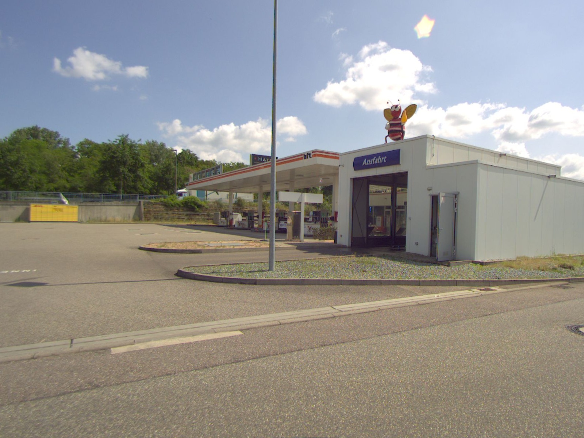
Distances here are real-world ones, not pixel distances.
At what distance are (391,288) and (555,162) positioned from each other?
17.3 m

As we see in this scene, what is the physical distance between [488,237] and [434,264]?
10.2 ft

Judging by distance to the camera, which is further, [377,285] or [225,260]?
[225,260]

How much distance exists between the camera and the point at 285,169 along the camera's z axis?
28.3 m

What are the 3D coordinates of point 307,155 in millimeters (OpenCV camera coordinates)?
(1000, -3839, 22613)

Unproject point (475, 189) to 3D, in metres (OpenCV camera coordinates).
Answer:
(6.12, -0.94, 11.65)

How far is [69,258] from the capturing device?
11.0m

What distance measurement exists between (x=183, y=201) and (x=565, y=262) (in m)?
49.4

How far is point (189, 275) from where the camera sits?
8.53 m

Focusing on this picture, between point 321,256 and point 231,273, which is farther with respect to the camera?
point 321,256

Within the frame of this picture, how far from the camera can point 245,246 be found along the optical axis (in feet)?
48.1

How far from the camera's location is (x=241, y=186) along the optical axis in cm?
4682

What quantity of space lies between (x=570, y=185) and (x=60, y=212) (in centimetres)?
4848

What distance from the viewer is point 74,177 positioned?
72.2 metres

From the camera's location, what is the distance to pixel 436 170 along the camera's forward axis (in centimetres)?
1288

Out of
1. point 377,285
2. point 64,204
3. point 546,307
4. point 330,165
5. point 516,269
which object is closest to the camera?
point 546,307

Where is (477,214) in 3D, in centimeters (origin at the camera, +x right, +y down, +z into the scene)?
(625, -15, 1172)

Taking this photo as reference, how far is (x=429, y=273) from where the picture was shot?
932 cm

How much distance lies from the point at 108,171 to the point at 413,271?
4952cm

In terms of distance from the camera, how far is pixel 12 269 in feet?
30.3

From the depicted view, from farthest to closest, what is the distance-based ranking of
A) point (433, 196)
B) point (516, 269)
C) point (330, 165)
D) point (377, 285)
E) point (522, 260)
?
point (330, 165) > point (433, 196) > point (522, 260) > point (516, 269) > point (377, 285)

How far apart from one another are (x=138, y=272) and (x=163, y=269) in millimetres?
594

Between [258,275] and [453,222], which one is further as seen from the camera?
[453,222]
